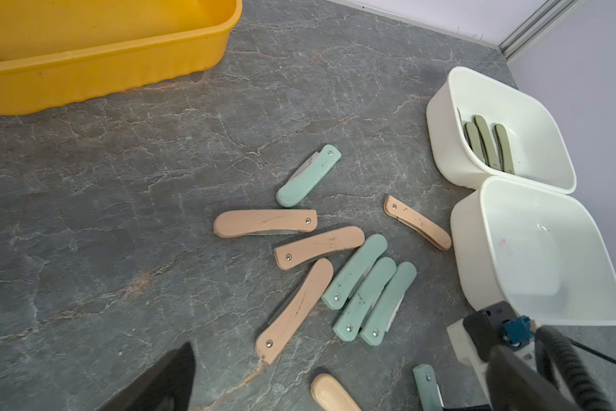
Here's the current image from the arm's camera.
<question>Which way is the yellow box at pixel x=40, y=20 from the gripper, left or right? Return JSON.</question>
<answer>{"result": "left"}</answer>
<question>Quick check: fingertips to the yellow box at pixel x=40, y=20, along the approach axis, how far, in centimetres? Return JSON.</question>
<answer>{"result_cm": 24.7}</answer>
